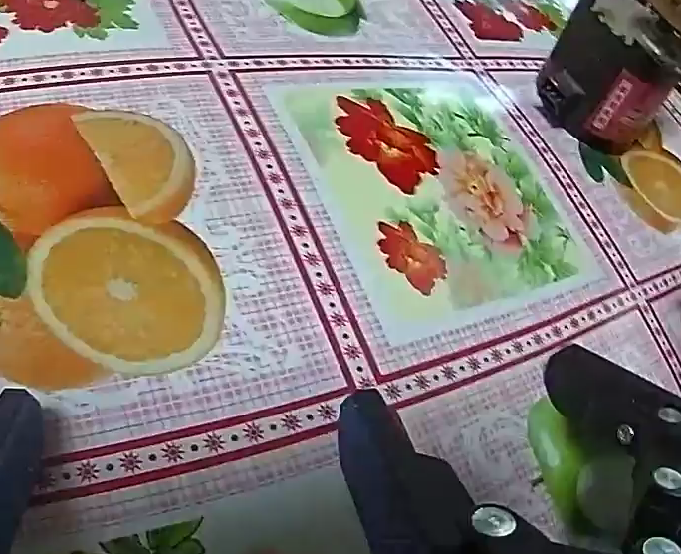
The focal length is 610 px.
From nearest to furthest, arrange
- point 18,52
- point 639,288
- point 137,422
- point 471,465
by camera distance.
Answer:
1. point 137,422
2. point 471,465
3. point 18,52
4. point 639,288

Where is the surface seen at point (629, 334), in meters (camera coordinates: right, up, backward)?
(0.103, -0.021, -0.199)

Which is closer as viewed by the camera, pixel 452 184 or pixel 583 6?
pixel 452 184

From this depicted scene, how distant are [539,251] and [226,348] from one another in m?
0.116

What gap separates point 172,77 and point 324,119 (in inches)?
2.04

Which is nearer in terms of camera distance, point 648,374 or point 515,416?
point 515,416

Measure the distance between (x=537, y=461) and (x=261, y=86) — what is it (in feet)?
0.476

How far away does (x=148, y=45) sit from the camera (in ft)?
0.628

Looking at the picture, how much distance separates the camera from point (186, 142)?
172 mm

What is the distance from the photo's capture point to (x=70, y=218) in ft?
0.473

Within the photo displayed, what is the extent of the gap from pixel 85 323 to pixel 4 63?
0.319ft

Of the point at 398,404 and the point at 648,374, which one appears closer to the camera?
the point at 398,404

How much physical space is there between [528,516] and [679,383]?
9.1 centimetres

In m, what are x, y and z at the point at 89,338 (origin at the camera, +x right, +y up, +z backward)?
(-0.056, -0.014, -0.129)

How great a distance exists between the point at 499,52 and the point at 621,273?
0.398 ft

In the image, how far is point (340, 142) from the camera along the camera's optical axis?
0.641 ft

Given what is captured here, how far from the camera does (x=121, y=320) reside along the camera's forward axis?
13.5 centimetres

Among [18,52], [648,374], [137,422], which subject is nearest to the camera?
[137,422]

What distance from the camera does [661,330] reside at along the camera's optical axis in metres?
0.207

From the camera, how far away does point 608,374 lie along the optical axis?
0.140 m

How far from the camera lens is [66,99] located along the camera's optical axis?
0.543ft

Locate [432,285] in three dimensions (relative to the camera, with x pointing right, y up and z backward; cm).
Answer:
(2.7, -0.3, -17.7)

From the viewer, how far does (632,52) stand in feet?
0.706
